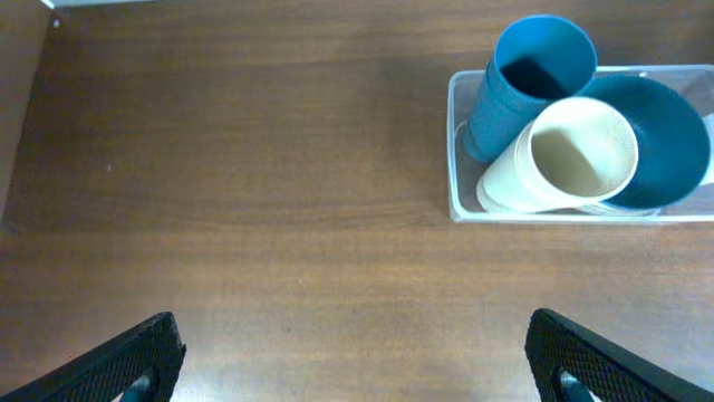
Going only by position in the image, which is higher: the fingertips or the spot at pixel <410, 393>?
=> The fingertips are higher in the image.
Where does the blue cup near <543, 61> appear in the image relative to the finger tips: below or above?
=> In the image, the blue cup near <543, 61> is above the finger tips.
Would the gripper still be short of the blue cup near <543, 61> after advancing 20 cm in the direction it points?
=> Yes
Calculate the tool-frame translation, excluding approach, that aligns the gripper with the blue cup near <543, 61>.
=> Move 200 mm to the right and 37 mm up.
